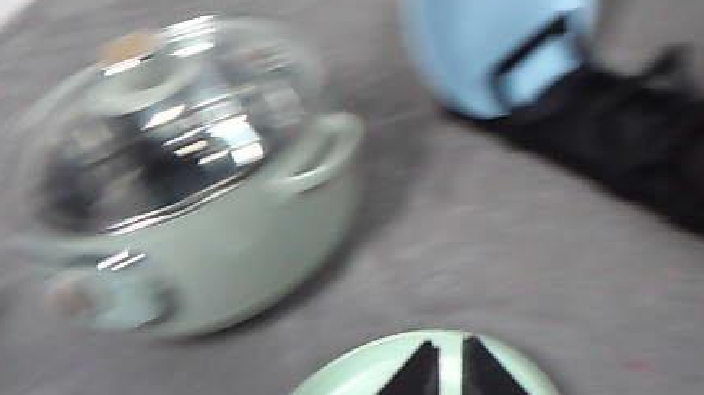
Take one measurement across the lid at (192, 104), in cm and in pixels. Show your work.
Actual size ≈ 23.2 cm
Endpoints: (15, 193), (304, 48)
Apparent size = √((304 − 15)² + (193 − 48)²) = 323 px
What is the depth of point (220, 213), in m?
0.478
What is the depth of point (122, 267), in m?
0.477
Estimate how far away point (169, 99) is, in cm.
51.9
